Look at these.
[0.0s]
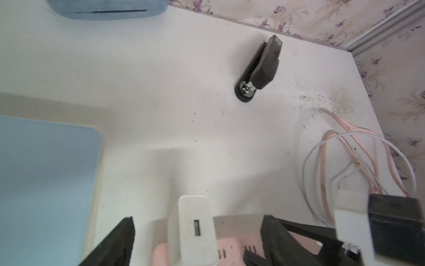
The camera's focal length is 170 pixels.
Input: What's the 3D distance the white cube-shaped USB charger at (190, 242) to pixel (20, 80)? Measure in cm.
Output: 24.3 cm
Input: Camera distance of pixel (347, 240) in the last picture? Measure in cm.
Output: 13.8 cm
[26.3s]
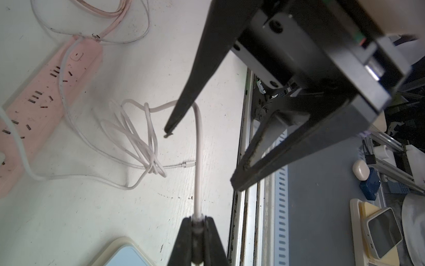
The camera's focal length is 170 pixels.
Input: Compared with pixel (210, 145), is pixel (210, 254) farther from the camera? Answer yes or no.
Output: no
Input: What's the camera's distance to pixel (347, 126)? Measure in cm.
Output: 9.4 cm
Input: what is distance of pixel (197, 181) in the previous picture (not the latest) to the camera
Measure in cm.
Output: 23.8 cm
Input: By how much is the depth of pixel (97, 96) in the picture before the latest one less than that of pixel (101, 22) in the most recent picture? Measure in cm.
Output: 9.2 cm
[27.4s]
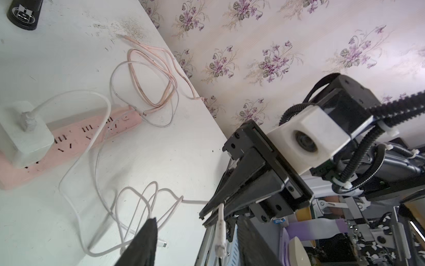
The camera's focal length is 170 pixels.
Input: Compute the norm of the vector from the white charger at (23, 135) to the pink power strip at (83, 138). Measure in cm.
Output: 9.8 cm
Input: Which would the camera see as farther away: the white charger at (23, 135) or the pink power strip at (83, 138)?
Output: the pink power strip
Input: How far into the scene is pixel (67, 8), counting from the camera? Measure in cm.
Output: 35.7 cm
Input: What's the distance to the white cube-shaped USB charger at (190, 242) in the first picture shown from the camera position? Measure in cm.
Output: 14.1 cm
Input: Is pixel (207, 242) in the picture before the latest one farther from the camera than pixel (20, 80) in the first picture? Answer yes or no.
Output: no
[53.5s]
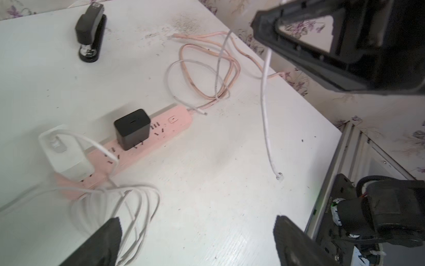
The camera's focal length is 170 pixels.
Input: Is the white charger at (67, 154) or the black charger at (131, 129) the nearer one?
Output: the white charger
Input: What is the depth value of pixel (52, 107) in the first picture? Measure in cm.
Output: 18.3 cm
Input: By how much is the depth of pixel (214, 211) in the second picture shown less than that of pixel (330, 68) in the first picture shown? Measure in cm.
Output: 15.6 cm
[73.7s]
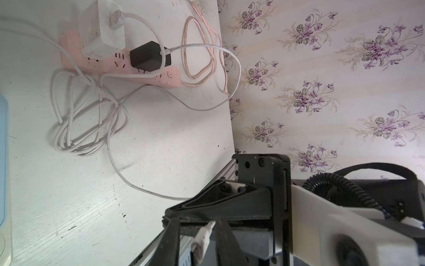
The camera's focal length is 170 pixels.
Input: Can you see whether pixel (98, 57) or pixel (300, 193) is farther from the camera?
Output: pixel (98, 57)
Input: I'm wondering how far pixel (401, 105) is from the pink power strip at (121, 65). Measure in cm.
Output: 80.7 cm
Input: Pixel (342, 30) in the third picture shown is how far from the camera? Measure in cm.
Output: 58.7 cm
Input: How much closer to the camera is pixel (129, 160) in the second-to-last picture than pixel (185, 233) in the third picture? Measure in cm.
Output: 12.5 cm
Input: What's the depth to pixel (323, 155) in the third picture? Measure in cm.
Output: 13.2 cm
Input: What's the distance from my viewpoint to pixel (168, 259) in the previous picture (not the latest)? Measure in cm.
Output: 25.8 cm
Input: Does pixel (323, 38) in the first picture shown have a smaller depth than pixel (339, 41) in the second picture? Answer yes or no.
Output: no
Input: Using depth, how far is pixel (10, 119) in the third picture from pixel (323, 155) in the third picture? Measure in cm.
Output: 29.0 cm
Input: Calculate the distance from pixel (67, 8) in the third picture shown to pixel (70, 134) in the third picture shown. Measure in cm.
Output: 30.6 cm
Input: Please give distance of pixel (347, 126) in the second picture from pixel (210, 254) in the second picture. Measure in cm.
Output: 8.8 cm
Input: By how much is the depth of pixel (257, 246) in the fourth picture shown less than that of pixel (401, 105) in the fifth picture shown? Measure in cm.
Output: 27.2 cm
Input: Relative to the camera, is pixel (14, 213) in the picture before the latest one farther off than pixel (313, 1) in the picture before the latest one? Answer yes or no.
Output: yes
